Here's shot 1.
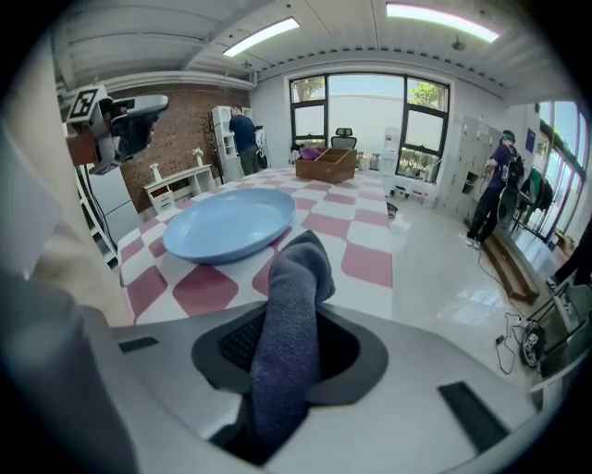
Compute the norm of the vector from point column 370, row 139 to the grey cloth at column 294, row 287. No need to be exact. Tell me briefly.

About 3729 mm, straight-line.

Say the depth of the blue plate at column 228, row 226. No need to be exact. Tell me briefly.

Roughly 262 mm from the viewpoint.

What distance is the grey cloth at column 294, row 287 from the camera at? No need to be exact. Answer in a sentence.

It's about 67 mm away.

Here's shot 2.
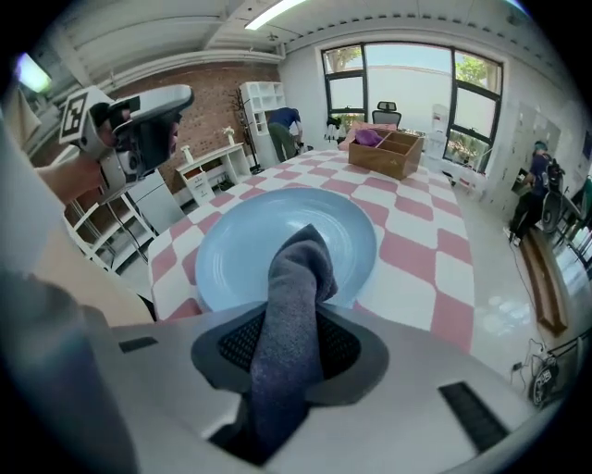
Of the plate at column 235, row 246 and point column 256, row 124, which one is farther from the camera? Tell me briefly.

Point column 256, row 124, I'd say.

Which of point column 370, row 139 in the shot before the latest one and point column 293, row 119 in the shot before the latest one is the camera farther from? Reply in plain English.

Point column 293, row 119 in the shot before the latest one, I'd say.

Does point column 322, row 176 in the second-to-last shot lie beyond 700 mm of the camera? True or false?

False

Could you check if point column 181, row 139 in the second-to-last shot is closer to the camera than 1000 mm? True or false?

False

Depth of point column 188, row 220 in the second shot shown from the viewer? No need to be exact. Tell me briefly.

Around 326 mm.

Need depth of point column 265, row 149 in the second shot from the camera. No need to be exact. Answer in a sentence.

I'd say 2762 mm.

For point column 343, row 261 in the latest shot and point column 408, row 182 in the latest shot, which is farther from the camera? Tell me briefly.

Point column 408, row 182 in the latest shot, I'd say.

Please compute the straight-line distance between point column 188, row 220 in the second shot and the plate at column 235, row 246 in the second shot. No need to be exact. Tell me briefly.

About 223 mm apart.

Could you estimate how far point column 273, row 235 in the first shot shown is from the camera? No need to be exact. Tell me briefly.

Approximately 196 mm.

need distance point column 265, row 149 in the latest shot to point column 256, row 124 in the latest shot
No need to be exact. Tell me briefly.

Somewhere around 591 mm.

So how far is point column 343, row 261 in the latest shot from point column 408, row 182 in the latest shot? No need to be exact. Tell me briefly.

About 339 mm, straight-line.

